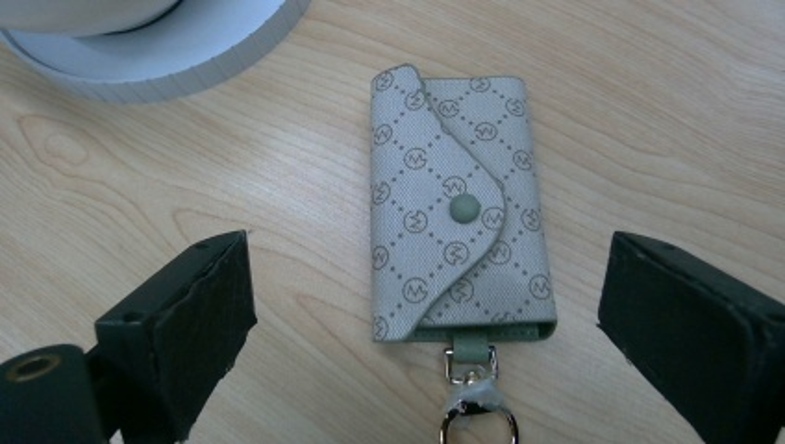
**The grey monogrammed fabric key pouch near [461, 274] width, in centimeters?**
6.2 centimeters

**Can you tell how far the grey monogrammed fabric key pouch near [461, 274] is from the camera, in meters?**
0.135 meters

